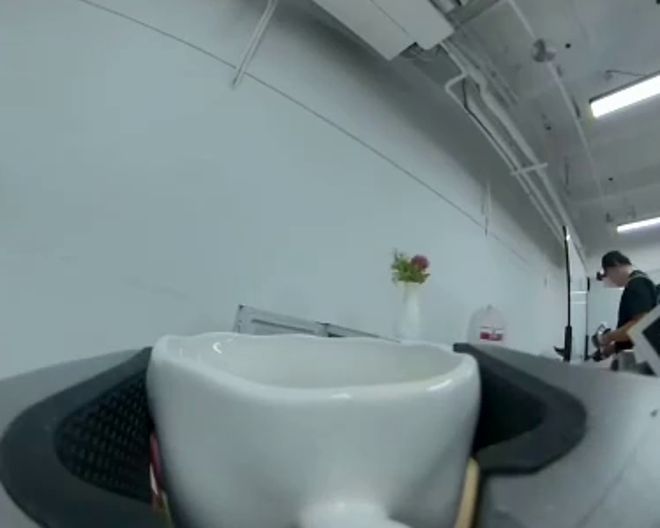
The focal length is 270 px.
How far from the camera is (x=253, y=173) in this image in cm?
122.1

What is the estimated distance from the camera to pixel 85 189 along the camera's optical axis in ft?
2.59

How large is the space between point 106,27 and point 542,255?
585.7cm

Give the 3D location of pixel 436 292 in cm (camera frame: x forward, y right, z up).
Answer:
(202.4, 82.7, -23.2)

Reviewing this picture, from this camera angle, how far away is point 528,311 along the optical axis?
3.32 metres

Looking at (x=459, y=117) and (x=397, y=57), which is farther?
(x=459, y=117)

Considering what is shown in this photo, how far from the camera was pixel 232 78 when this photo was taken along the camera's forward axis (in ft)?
3.77

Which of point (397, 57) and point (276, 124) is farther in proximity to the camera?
point (397, 57)

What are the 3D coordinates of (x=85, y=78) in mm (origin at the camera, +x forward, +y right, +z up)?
(731, -1095, 782)

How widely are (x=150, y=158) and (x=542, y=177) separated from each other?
3.56 meters

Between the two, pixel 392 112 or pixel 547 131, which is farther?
pixel 547 131

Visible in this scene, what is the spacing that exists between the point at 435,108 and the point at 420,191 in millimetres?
1081

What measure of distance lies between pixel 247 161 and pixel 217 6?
3.526 feet

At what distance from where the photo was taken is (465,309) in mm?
2273

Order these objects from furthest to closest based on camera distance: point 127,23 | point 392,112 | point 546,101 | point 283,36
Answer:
point 546,101, point 392,112, point 283,36, point 127,23

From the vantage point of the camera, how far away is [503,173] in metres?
3.21

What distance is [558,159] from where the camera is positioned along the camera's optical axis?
3232 mm

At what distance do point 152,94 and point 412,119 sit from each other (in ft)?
6.49

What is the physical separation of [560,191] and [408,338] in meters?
3.70

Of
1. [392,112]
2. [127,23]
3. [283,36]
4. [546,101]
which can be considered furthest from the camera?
[546,101]

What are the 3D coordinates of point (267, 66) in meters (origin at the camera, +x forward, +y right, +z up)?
(1.272, -0.365, 1.154)

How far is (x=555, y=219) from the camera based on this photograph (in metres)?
3.22

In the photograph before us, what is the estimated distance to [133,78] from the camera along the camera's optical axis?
33.92 inches
